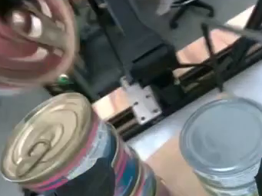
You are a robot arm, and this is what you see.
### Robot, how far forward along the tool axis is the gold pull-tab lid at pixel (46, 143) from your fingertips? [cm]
Around 6.1 centimetres.

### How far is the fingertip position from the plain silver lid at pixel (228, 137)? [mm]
Around 120 millimetres.

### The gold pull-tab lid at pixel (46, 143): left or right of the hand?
Left.

